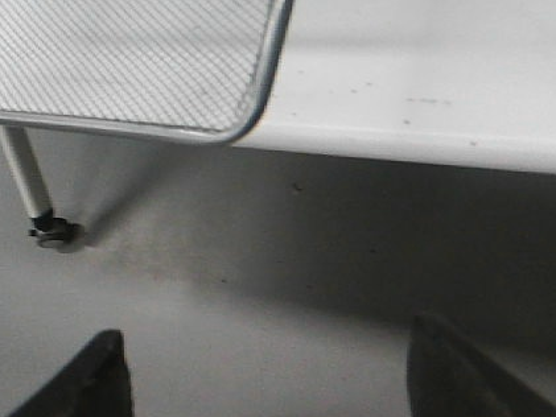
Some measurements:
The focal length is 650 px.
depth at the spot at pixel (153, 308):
1.26 m
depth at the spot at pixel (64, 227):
1.39 m
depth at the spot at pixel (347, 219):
1.14 m
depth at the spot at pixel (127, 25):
0.39 m
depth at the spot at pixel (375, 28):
0.32 m
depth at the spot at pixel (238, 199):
1.25 m
